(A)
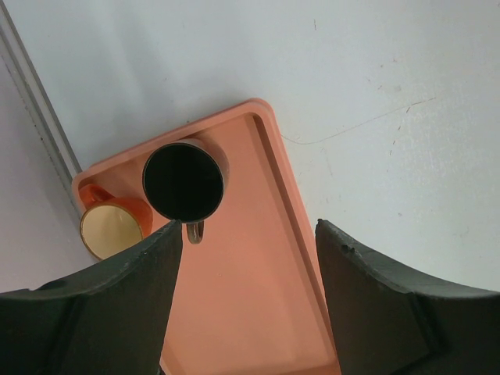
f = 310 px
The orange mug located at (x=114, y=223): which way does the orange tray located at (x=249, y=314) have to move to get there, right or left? Left.
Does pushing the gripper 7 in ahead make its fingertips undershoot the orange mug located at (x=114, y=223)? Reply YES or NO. NO.
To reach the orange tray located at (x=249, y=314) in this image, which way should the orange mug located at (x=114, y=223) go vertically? Down.
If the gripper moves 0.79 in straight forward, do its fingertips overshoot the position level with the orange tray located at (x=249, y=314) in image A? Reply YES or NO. NO.
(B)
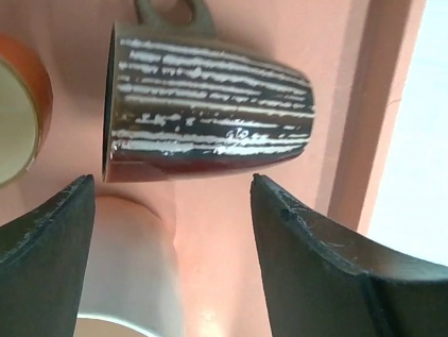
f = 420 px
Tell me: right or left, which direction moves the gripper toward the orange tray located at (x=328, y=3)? Right.
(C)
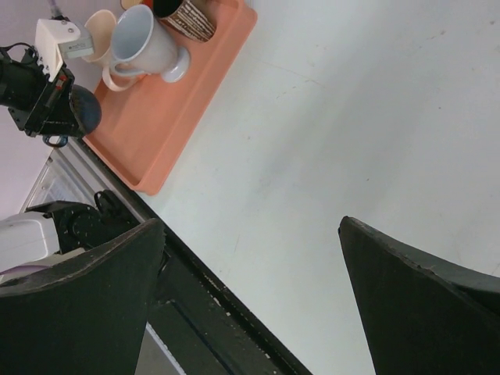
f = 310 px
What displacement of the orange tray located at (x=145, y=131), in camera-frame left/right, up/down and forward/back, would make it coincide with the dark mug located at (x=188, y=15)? Right: 3.9 in, up: 5.6 in and back: 4.1 in.
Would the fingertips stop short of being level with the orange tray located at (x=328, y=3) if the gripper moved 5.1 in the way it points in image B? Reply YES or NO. NO.
